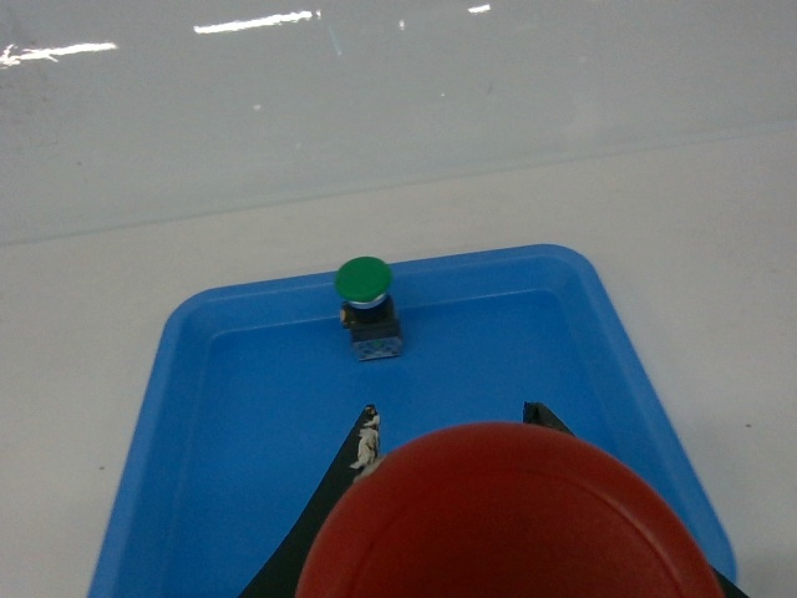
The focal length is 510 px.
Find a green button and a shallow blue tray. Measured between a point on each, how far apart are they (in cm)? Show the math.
Green button: pixel (364, 280), depth ≈ 32.8 cm
Shallow blue tray: pixel (226, 500), depth ≈ 31.9 cm
Offset in the image plane ≈ 16.5 cm
Depth offset = 32.8 − 31.9 = 0.9 cm
Total distance = √(offset in the image plane² + depth offset²) = √(16.5² + 0.9²) = 16.5 cm
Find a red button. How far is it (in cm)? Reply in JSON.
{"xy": [511, 525], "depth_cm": 6.3}
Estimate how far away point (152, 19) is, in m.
0.442
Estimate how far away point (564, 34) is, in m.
0.480
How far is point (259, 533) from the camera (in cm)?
30.3
